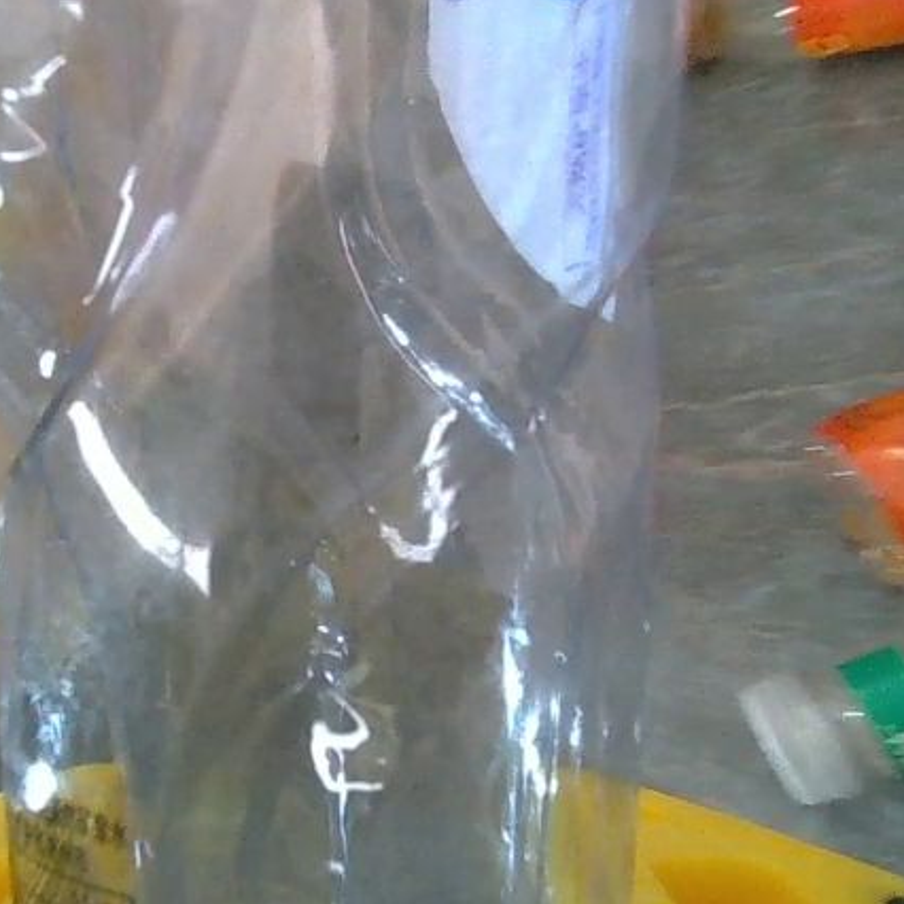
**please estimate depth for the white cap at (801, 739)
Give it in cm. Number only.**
25.1

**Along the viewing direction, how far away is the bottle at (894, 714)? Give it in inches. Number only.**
9.4

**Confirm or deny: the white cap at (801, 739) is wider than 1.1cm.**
yes

